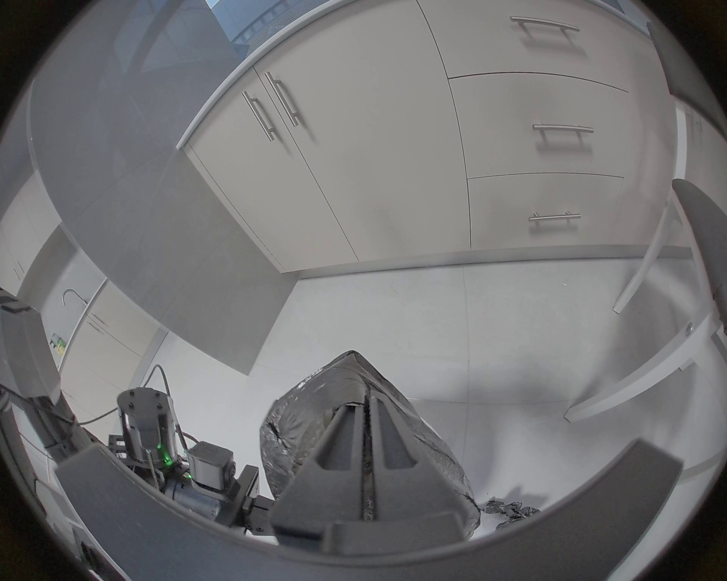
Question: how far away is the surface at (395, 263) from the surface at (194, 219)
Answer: 75.4 cm

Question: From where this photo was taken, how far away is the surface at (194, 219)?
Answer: 51.8 cm

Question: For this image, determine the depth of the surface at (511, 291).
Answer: 52.2 cm

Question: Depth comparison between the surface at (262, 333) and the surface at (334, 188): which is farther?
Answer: the surface at (262, 333)

